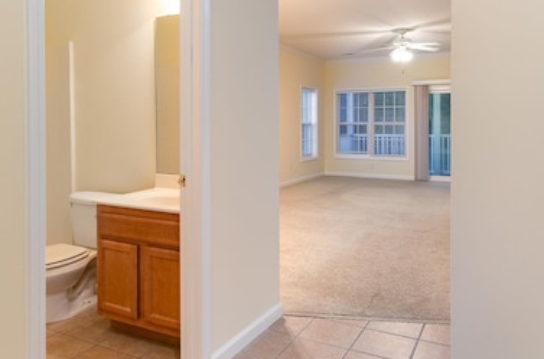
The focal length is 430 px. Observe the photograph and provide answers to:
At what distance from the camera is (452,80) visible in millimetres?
1139

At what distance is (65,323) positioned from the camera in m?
2.73

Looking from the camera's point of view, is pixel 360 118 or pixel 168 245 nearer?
pixel 168 245

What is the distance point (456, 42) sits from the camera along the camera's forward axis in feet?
3.65

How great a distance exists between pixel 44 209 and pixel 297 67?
751cm

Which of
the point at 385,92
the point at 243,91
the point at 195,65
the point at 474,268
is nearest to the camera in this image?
the point at 474,268

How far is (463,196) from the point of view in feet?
3.81

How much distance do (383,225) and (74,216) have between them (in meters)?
3.51

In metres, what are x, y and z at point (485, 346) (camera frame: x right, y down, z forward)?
(0.54, 0.42, 1.18)

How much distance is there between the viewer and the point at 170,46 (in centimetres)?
285

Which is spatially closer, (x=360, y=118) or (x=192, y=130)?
(x=192, y=130)

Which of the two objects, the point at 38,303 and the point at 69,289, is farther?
the point at 69,289

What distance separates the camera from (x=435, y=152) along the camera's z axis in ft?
30.1

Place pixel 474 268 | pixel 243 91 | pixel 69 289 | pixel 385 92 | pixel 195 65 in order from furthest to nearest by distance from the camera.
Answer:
pixel 385 92, pixel 69 289, pixel 243 91, pixel 195 65, pixel 474 268

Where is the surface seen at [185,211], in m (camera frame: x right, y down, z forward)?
(-0.42, 0.14, 2.06)

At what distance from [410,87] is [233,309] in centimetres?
770

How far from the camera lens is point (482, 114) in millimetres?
1110

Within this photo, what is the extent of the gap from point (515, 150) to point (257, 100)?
1583mm

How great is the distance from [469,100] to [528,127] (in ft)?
0.48

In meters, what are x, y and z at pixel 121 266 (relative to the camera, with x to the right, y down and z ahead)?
(-0.85, 0.48, 2.45)

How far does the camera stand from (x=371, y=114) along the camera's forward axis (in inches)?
373

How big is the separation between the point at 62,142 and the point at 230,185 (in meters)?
1.60

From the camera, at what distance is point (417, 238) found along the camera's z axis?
470 centimetres
